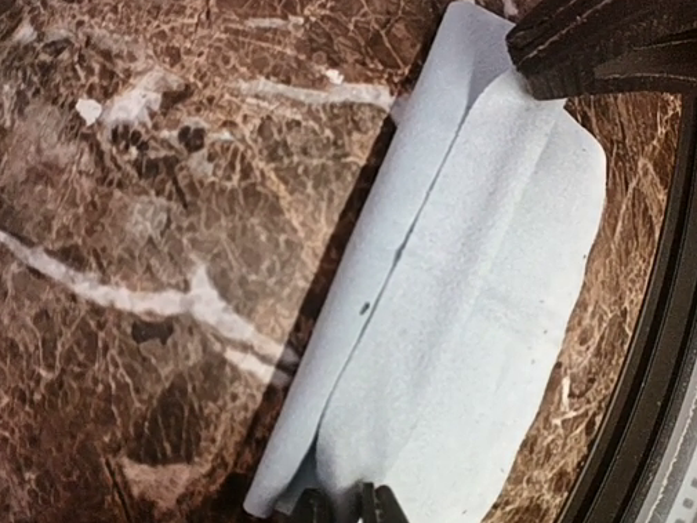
Operator: How far does the camera sit from the cloth at column 458, row 308?
Robot: around 11 centimeters
Operator: What's the z-distance of the spot at pixel column 86, row 319 from the camera?
Robot: around 8 centimeters
Operator: What distance is the spot at pixel column 581, row 309 from the camera at?
Robot: around 14 centimeters
Operator: What depth would a depth sensor at the camera report for the spot at pixel column 483, row 140?
Robot: around 11 centimeters
Operator: From where this photo was taken, how far away is the spot at pixel column 543, row 290?
Robot: around 13 centimeters
